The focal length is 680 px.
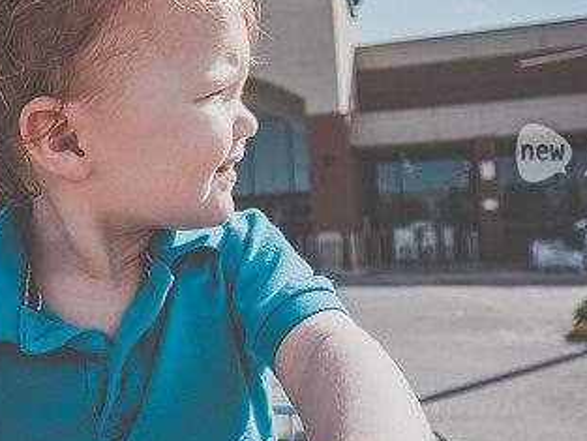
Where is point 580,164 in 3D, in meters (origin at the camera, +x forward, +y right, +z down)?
(18.43, 7.01, -1.51)

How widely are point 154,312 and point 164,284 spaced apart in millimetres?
46

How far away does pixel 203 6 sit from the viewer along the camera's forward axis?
0.86m

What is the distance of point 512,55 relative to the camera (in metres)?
17.9

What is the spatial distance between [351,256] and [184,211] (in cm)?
1545

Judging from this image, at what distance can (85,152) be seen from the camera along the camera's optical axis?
2.91 ft

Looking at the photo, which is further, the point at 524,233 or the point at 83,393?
the point at 524,233

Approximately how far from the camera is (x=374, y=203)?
19495mm

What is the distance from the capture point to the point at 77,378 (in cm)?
90

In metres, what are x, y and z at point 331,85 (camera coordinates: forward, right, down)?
(16.45, 0.83, -3.27)

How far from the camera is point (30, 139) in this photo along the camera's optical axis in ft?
2.93

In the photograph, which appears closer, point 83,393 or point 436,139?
point 83,393

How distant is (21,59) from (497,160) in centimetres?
1825

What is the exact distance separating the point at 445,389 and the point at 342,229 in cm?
1160

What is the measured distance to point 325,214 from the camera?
55.5 ft

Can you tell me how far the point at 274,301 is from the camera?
0.90m

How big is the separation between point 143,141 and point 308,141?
16136 mm

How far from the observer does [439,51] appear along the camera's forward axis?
18283 mm

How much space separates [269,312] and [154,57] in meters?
0.36

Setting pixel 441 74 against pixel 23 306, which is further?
pixel 441 74

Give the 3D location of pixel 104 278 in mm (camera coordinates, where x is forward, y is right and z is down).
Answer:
(975, -279, 84)
